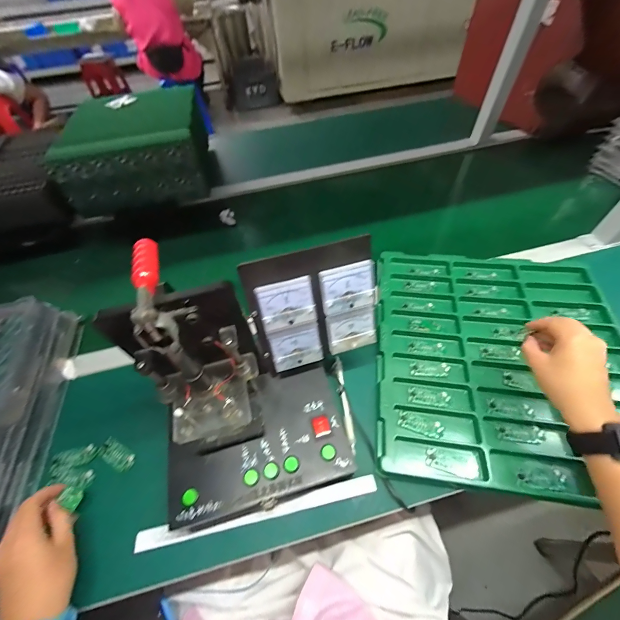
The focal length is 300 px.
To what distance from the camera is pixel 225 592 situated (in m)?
0.434

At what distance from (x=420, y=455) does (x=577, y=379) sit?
193 millimetres

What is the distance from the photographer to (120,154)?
2.045 feet

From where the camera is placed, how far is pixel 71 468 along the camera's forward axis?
0.406m

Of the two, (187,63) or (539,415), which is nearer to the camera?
(539,415)

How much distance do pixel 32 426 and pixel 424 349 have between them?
23.02 inches

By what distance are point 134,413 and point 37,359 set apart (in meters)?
0.168

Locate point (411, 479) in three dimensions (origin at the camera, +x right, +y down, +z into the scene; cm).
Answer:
(12.7, 21.2, 37.0)

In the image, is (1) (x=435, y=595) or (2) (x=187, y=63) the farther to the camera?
(2) (x=187, y=63)

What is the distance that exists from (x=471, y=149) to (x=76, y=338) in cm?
108.8

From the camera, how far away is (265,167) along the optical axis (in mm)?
1010

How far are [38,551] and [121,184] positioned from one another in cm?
65.2

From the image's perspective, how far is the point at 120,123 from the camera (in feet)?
2.535

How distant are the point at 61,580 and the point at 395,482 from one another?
0.374 m

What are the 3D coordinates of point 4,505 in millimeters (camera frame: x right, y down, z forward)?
(-375, 240, 363)

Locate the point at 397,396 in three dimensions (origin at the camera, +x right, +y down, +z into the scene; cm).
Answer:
(12.7, 12.6, 42.8)

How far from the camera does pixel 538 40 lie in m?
0.761

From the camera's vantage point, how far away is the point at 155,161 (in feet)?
2.109

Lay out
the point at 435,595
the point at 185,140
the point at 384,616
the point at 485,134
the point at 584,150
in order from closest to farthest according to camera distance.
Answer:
the point at 384,616 < the point at 435,595 < the point at 185,140 < the point at 485,134 < the point at 584,150

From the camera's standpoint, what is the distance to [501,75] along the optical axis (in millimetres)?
727

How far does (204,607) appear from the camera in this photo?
1.413 feet

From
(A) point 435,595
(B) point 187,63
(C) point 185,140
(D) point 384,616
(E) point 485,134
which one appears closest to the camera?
(D) point 384,616
